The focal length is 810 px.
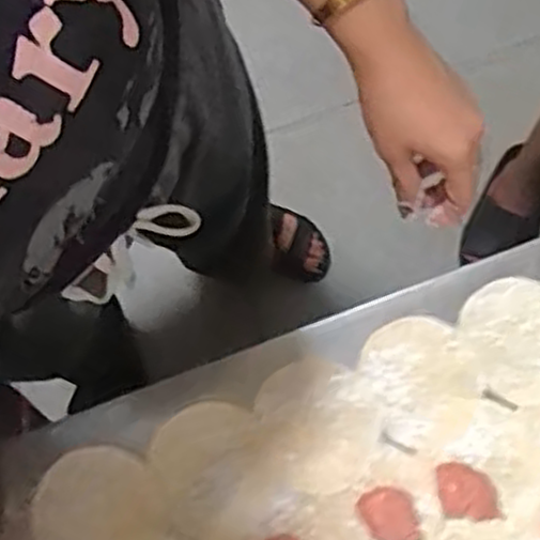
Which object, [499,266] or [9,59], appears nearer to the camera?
[9,59]

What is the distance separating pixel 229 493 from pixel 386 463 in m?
0.103

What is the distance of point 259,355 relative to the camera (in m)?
0.550

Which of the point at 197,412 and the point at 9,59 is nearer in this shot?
the point at 9,59

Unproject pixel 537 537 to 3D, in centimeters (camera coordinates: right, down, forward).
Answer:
(17.0, 17.0, 51.9)

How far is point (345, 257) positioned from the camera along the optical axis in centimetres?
142.8

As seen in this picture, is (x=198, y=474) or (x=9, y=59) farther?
(x=198, y=474)

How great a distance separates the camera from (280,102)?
4.602 feet

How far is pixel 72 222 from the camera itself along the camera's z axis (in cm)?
28.2

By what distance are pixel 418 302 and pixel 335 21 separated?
0.203 m

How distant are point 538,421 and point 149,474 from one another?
0.257 meters

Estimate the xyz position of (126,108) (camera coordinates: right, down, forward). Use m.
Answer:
(-0.045, -0.051, 0.256)

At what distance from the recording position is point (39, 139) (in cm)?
23.5

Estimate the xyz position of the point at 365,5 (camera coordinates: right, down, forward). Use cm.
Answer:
(5.4, -14.9, 45.1)

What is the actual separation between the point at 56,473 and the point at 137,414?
62mm

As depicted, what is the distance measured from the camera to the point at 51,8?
0.716 feet

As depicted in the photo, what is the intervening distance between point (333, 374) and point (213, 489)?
0.107 m

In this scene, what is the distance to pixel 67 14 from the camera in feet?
0.727

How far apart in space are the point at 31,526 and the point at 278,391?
177 mm

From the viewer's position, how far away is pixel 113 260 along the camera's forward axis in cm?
48.6

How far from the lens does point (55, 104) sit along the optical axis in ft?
0.760
